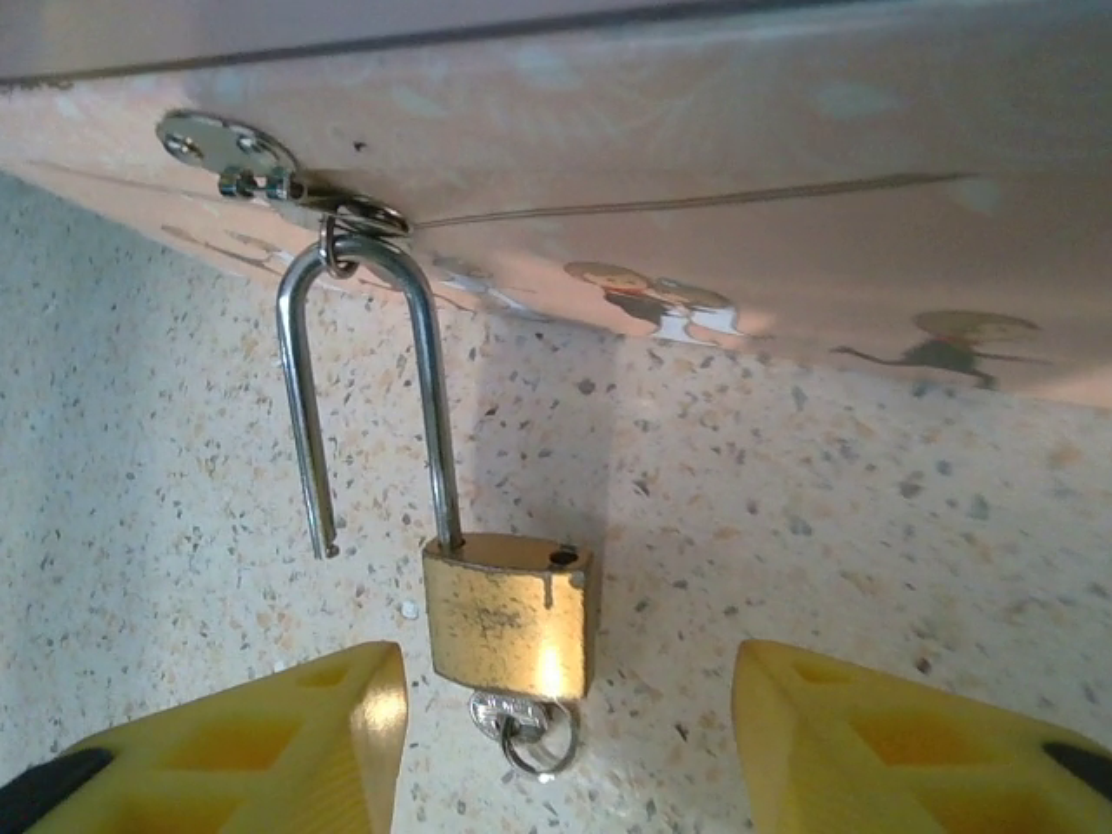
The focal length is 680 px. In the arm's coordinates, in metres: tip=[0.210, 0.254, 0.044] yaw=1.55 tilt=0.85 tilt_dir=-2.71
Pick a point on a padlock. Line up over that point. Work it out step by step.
Padlock: at (509, 612)
Going straight down, the gripper lands at: (653, 662)
Error right in the image ≈ -0.017 m
Error up in the image ≈ 0.009 m
Image right, in the arm's axes = (cos(yaw), sin(yaw)) = (cos(1.55), sin(1.55)) = (0.021, 1.000)
Image up, in the arm's axes = (-sin(yaw), cos(yaw)) = (-1.000, 0.021)
Move = error right × image right + error up × image up = -0.017 × (0.021, 1.000) + 0.009 × (-1.000, 0.021) = (-0.009, -0.017) m
Goal = tip + move = (0.210, 0.254) + (-0.009, -0.017) = (0.201, 0.237) m
Distance to move = √((-0.009)² + (-0.017)²) = 0.019 m
Lined up before moving (within 0.02 m)? 0.019 < 0.02, so yes
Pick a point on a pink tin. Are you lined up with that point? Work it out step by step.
Pink tin: at (695, 105)
Going straight down, the gripper lands at: (653, 662)
Error right in the image ≈ 0.034 m
Error up in the image ≈ 0.045 m
Image right, in the arm's axes = (cos(yaw), sin(yaw)) = (cos(1.55), sin(1.55)) = (0.021, 1.000)
Image up, in the arm's axes = (-sin(yaw), cos(yaw)) = (-1.000, 0.021)
Move = error right × image right + error up × image up = 0.034 × (0.021, 1.000) + 0.045 × (-1.000, 0.021) = (-0.044, 0.035) m
Goal = tip + move = (0.210, 0.254) + (-0.044, 0.035) = (0.166, 0.289) m
Distance to move = √((-0.044)² + 0.035²) = 0.056 m
Lined up (within 0.02 m)? 0.056 ≥ 0.02, so no
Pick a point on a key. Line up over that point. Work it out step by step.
Key: at (518, 713)
Going straight down, the gripper lands at: (653, 662)
Error right in the image ≈ -0.027 m
Error up in the image ≈ -0.010 m
Image right, in the arm's axes = (cos(yaw), sin(yaw)) = (cos(1.55), sin(1.55)) = (0.021, 1.000)
Image up, in the arm's axes = (-sin(yaw), cos(yaw)) = (-1.000, 0.021)
Move = error right × image right + error up × image up = -0.027 × (0.021, 1.000) + (-0.010) × (-1.000, 0.021) = (0.009, -0.027) m
Goal = tip + move = (0.210, 0.254) + (0.009, -0.027) = (0.219, 0.227) m
Distance to move = √(0.009² + (-0.027)²) = 0.028 m
Lined up before moving (within 0.02 m)? 0.028 ≥ 0.02, so no
